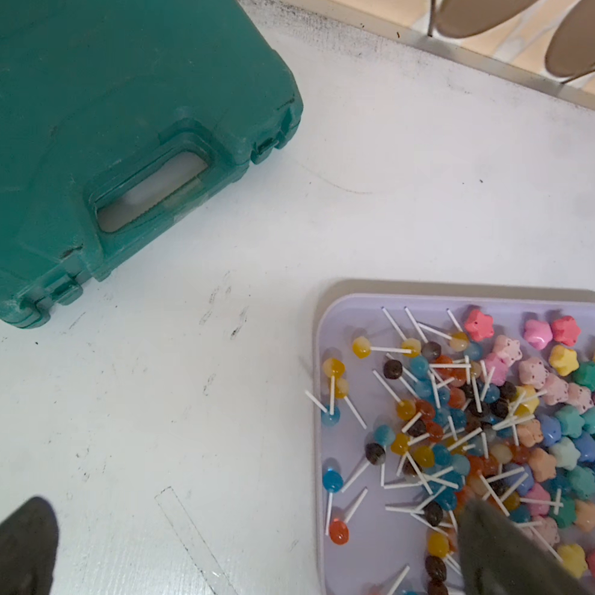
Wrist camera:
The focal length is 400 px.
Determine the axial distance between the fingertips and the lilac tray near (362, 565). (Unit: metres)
Ignoring sideways offset, the lilac tray near (362, 565) is ahead of the fingertips along the gripper's axis by 0.114m.
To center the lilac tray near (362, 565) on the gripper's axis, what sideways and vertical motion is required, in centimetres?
The alignment correction needed for the lilac tray near (362, 565) in gripper coordinates is 7.5cm to the right and 20.9cm down.
